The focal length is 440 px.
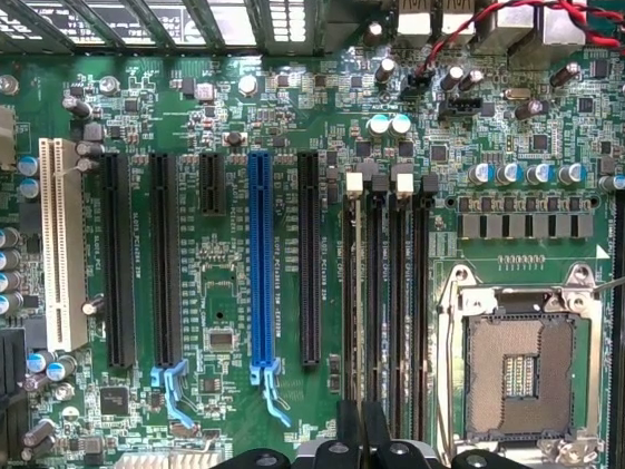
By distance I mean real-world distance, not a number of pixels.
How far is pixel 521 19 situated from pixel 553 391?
162mm

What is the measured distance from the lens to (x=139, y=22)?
166mm

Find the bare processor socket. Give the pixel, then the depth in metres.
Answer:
(519, 375), 0.197 metres

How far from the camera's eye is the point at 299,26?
168 mm

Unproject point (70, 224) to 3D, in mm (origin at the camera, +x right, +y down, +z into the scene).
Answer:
(-100, -4, 184)

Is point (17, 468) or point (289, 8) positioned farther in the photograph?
point (17, 468)

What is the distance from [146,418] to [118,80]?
15.0cm

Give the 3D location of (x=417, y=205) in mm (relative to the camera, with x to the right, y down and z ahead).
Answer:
(46, -13, 192)

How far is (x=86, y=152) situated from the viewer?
0.18 metres

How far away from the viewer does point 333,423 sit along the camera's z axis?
7.75 inches

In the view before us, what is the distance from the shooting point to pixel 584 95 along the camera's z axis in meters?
0.20

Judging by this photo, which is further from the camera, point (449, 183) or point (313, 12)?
point (449, 183)

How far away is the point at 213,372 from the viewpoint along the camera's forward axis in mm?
196

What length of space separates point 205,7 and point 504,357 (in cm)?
18.9

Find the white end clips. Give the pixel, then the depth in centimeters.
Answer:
(355, 181), 18.0 centimeters

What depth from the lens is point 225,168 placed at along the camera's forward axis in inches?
7.67

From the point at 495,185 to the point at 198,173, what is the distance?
0.434 feet

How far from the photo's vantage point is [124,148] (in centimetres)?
19.4
